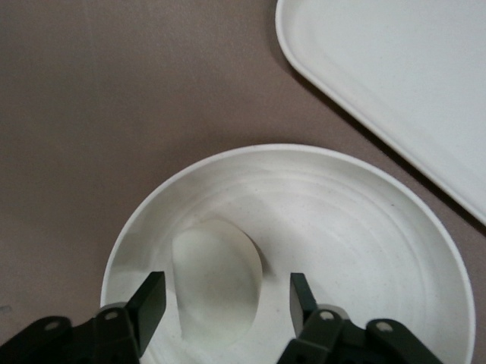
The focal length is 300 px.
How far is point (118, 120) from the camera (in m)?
0.173
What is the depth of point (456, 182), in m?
0.159
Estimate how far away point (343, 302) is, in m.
0.171
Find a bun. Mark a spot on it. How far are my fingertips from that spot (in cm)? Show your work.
Where the fingertips would meet: pixel (226, 296), depth ≈ 16.4 cm
Bun: pixel (217, 282), depth ≈ 13.3 cm
Forward = object depth − fingertip depth = 13.3 − 16.4 = -3.1 cm
Right of the fingertips ≈ -0.2 cm
Down from the fingertips ≈ -1.8 cm
Distance = √(forward² + right² + down²) = √((-3.1)² + (-0.2)² + (-1.8)²) = 3.6 cm
